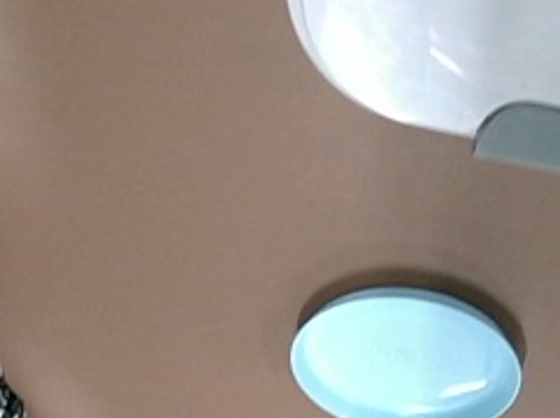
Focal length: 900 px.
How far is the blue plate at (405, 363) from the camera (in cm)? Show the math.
Real size ≈ 18.3 cm
Edges: (291, 363), (519, 363)
Apparent size = 519 - 291 = 228 px
Depth = focal length * real size / apparent size = 900 * 18.3 / 228 = 72.2 cm
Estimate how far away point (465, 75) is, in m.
0.343
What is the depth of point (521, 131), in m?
0.355
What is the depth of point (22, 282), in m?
0.748
